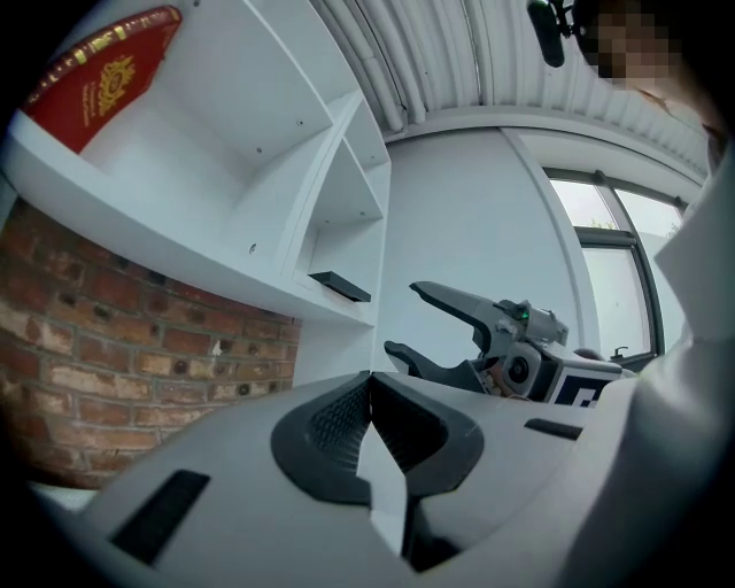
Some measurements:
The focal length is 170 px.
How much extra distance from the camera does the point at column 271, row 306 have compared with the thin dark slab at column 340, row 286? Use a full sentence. The distance from the camera to the point at column 271, row 306 exceeds that to the thin dark slab at column 340, row 286 by 0.067 m.
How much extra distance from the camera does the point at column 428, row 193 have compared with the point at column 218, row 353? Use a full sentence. The distance from the camera to the point at column 428, row 193 exceeds that to the point at column 218, row 353 by 0.595 m.
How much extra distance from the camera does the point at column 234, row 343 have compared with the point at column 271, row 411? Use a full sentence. The distance from the camera to the point at column 234, row 343 exceeds that to the point at column 271, row 411 by 0.316 m.
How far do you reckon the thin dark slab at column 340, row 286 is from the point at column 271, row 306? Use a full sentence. Between the thin dark slab at column 340, row 286 and the point at column 271, row 306, the distance is 0.173 m.
